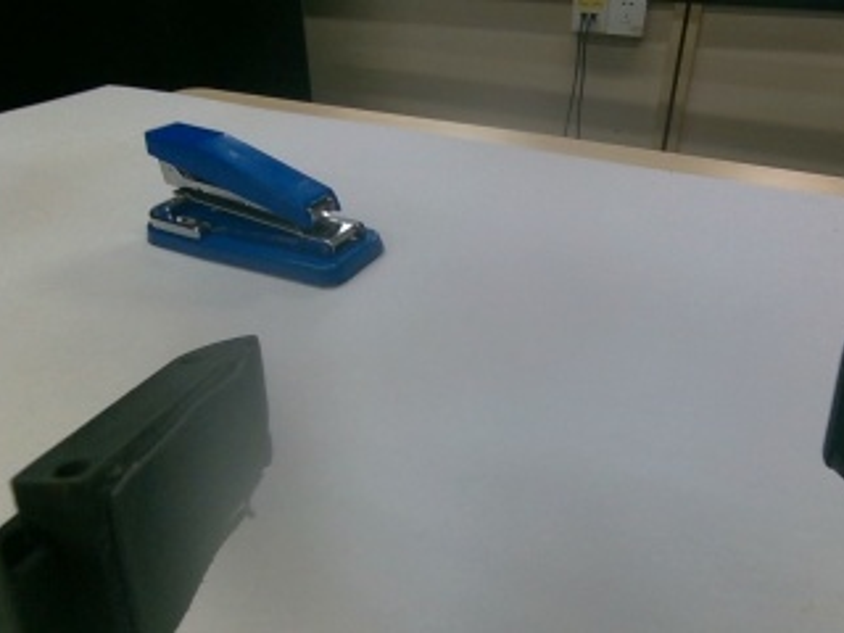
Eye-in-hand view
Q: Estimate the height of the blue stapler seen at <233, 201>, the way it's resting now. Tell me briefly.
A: In this pose, the height of the blue stapler seen at <233, 201> is 5.6cm.
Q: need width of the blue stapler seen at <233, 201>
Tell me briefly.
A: The real-world width of the blue stapler seen at <233, 201> is close to 5.7cm.
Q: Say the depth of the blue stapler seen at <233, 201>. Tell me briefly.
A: The distance from the camera to the blue stapler seen at <233, 201> is 30.3cm.
